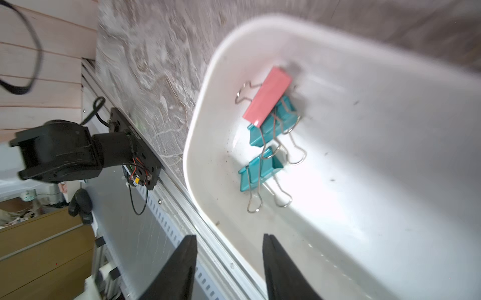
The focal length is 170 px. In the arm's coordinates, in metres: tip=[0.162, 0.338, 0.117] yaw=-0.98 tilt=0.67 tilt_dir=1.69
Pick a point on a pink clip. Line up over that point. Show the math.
Pink clip: pixel (274, 85)
Spot straight below the gripper: (287, 185)
Offset right in the image ~ -0.008 m
Offset up in the image ~ 0.090 m
Image right, in the arm's axes = (cos(yaw), sin(yaw)) = (cos(-0.98), sin(-0.98)) = (0.557, -0.830)
Image up, in the arm's axes = (-sin(yaw), cos(yaw)) = (0.830, 0.557)
Move = offset right * image right + offset up * image up = -0.008 * (0.557, -0.830) + 0.090 * (0.830, 0.557) = (0.070, 0.057) m
Goal = tip + move = (0.162, 0.338) + (0.070, 0.057) = (0.232, 0.395) m
Length of the move = sqrt(0.070**2 + 0.057**2) = 0.090 m
Already lined up (within 0.02 m)? 0.090 >= 0.02, so no
